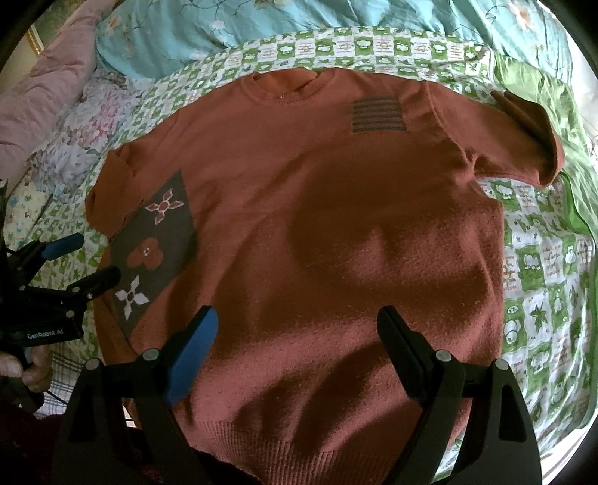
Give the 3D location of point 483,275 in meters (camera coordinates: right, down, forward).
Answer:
(0.138, 0.021, 0.129)

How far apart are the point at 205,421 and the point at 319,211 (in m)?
0.226

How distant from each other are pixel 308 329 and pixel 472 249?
0.139m

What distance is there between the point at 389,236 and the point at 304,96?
27.3 centimetres

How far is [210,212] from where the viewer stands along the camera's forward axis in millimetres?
255

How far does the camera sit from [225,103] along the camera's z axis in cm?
33.9

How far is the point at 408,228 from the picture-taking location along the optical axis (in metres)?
0.170

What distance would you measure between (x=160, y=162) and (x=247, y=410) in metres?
0.377

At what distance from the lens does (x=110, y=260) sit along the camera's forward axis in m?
0.254

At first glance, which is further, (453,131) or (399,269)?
(453,131)

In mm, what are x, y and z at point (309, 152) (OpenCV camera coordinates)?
(15, -117, 268)

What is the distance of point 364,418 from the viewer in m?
0.128

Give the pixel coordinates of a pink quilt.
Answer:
(41,104)

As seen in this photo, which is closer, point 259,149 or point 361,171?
point 361,171

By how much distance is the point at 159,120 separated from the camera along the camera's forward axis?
0.399 m

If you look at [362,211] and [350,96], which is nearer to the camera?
[362,211]

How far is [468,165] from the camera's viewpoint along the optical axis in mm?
181

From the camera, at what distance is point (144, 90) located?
444mm
